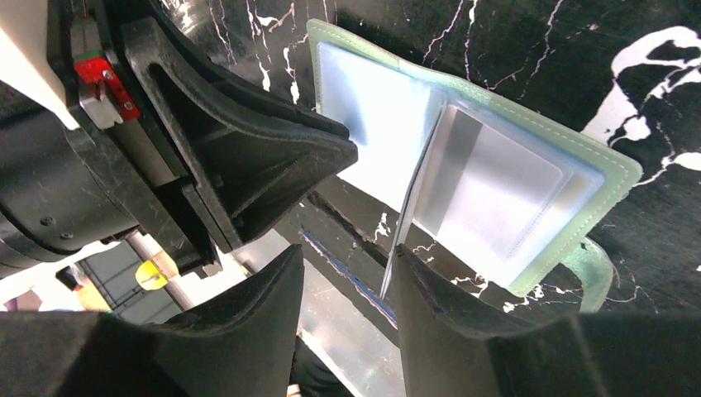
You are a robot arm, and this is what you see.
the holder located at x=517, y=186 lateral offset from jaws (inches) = right by 2.9
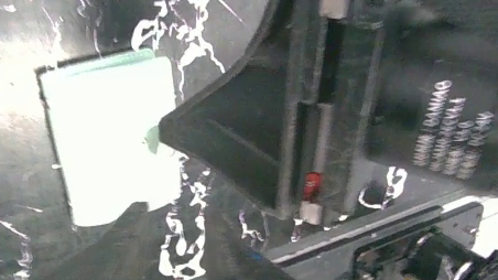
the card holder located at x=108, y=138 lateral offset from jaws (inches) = left by 1.8
